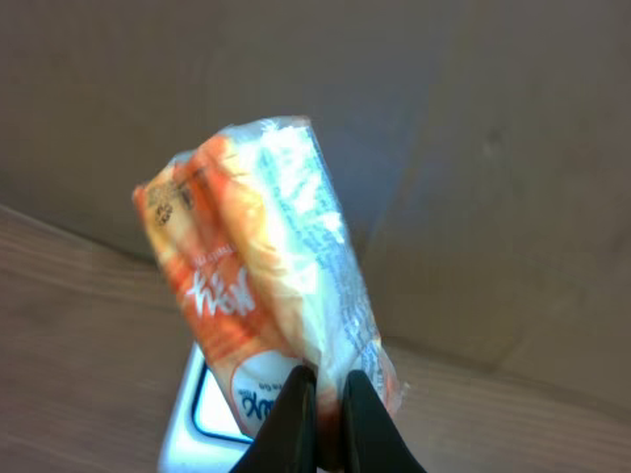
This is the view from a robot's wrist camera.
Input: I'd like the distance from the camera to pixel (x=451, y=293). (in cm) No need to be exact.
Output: 31 centimetres
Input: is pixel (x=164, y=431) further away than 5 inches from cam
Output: yes
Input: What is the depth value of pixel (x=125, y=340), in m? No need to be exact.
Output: 0.36 metres
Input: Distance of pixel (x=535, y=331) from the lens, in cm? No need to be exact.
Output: 31 centimetres
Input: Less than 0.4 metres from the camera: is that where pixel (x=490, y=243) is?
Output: yes
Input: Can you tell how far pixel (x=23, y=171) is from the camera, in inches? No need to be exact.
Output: 15 inches
